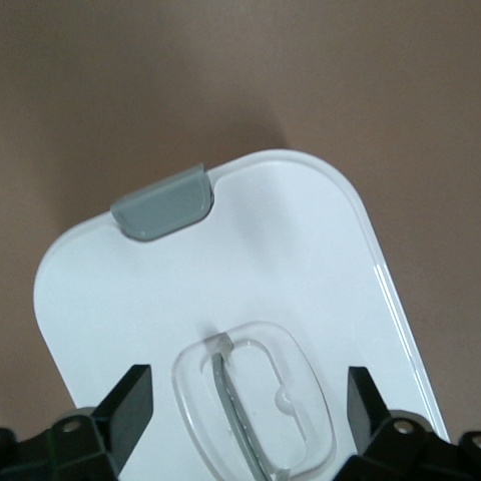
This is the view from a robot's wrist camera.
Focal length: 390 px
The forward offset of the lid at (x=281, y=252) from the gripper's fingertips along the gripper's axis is 93 mm.
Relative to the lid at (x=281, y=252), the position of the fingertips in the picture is lower.
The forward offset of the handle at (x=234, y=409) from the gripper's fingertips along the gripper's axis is 100 mm.
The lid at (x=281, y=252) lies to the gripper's right.
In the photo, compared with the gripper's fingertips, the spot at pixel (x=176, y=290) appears higher.
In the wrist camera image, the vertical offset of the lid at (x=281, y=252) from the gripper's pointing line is 50 mm up.
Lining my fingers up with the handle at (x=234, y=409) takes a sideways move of 17 mm to the left.
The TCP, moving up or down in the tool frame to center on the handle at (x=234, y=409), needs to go 61 mm down.
